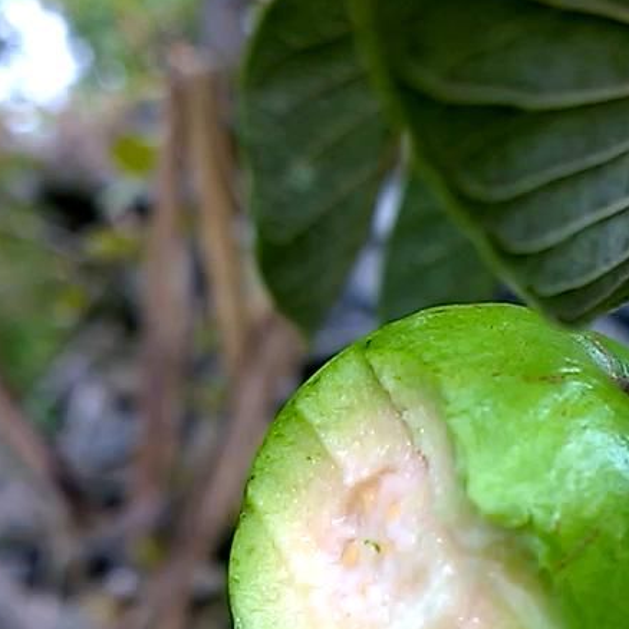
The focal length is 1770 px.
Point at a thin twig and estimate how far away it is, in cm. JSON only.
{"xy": [165, 309], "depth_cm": 82.9}
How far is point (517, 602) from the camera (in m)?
0.344
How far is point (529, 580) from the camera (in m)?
0.343
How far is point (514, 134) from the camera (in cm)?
32.7
